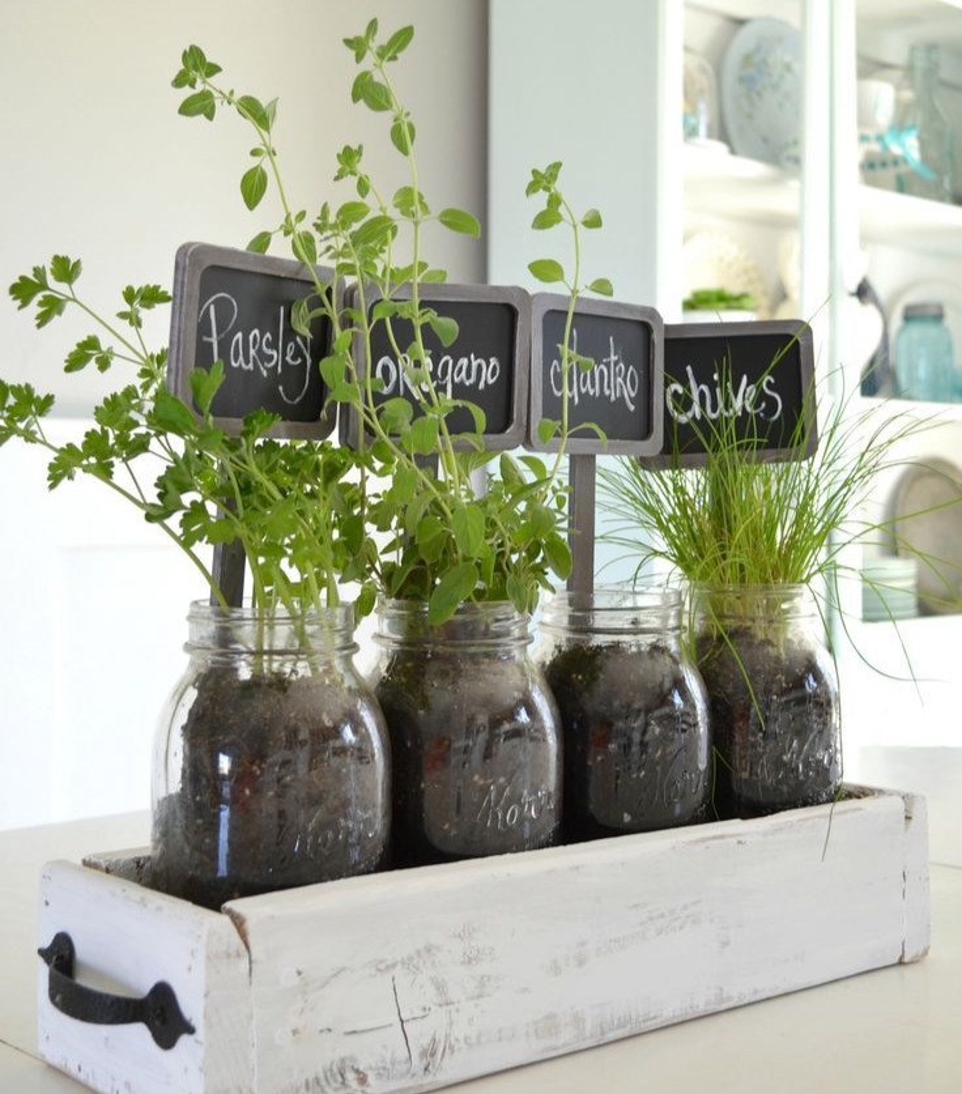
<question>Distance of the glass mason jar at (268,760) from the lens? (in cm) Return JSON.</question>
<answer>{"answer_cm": 97.5}</answer>
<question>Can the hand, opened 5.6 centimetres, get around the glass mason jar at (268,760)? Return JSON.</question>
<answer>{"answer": false}</answer>
